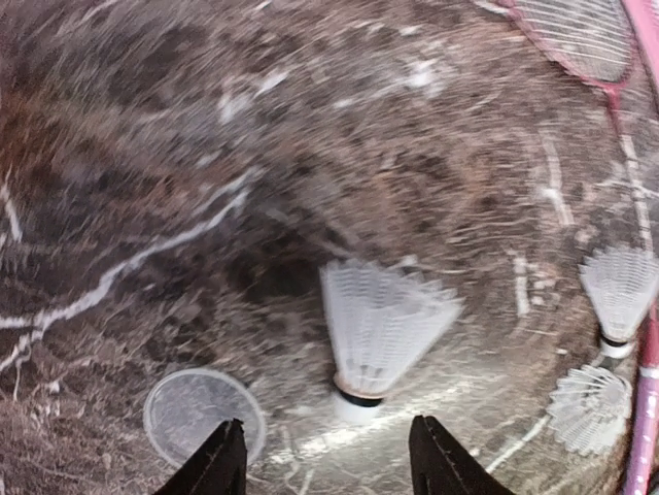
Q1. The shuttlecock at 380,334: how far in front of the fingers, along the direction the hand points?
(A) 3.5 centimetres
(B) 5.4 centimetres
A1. B

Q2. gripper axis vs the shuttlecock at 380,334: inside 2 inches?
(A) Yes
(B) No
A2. A

